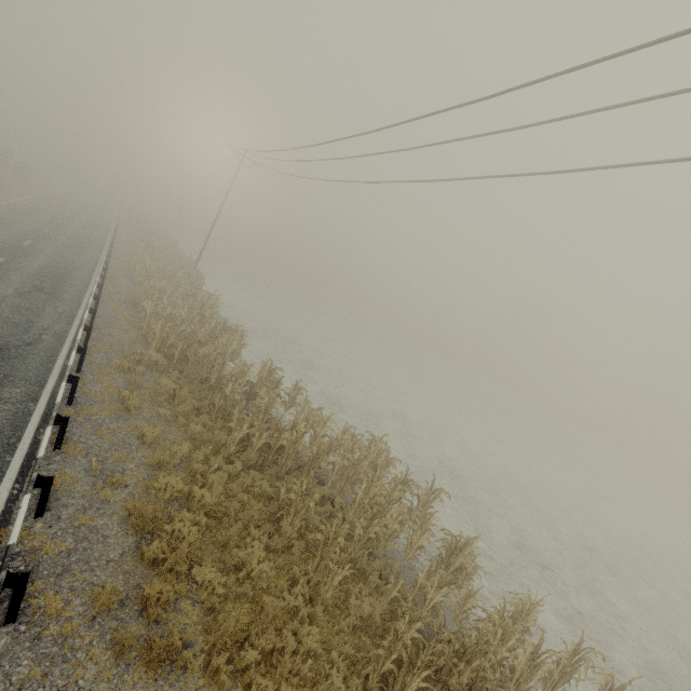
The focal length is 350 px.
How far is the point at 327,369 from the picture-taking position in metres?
25.2

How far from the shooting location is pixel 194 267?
31328mm

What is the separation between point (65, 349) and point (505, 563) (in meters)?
17.3

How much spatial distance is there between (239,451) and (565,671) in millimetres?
9768

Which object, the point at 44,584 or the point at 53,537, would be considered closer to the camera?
the point at 44,584

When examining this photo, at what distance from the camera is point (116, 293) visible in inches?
792

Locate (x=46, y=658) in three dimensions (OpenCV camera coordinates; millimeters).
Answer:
(-4229, 4428, 4895)

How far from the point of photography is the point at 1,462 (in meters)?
7.15

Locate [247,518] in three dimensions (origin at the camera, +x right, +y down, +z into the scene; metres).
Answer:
(-2.45, 4.35, 8.68)

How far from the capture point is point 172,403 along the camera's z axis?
474 inches

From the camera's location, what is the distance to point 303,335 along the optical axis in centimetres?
3259

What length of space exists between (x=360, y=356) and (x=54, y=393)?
26775 mm

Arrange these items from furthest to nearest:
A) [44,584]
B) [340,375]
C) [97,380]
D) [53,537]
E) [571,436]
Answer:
[571,436]
[340,375]
[97,380]
[53,537]
[44,584]

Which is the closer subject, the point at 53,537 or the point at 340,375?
the point at 53,537

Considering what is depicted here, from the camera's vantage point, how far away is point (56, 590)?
5.68 m

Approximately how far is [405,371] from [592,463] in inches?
816

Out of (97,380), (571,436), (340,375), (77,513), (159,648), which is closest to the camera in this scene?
(159,648)

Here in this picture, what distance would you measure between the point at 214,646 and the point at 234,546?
90.0 inches

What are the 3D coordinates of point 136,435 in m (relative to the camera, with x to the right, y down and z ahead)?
(-5.95, 2.57, 9.84)

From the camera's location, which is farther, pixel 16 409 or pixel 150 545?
pixel 16 409
